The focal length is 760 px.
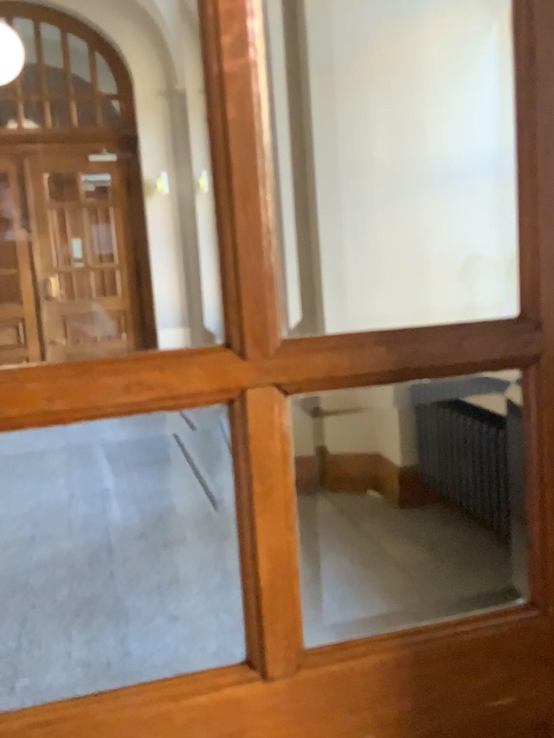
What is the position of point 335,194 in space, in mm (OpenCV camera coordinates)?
(346, -1041, 4475)

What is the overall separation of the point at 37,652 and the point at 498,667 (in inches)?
102

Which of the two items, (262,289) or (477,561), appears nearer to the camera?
(262,289)

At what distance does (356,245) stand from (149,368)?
12.5 feet

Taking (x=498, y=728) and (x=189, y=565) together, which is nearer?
(x=498, y=728)

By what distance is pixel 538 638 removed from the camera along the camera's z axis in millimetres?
987

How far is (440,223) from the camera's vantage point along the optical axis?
4.41m

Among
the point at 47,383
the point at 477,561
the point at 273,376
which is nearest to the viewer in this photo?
the point at 47,383

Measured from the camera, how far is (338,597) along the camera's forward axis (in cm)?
335

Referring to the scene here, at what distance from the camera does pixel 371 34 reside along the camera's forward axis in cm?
427

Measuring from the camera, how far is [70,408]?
0.81 metres

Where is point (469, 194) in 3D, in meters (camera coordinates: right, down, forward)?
(1.12, -1.02, 4.35)

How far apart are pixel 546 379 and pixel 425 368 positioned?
0.17m

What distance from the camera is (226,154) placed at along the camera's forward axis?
2.59ft

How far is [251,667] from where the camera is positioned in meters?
0.92

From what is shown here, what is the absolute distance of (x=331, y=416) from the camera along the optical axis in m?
4.78

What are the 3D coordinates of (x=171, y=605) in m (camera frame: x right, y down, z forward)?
(-0.46, 1.03, 3.38)

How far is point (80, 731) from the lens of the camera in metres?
0.86

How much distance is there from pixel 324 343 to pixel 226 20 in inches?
14.5

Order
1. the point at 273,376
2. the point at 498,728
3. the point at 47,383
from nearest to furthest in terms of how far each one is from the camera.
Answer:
1. the point at 47,383
2. the point at 273,376
3. the point at 498,728

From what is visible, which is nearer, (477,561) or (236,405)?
(236,405)

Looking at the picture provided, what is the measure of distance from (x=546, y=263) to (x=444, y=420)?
120 inches

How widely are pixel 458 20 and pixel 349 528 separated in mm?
2883
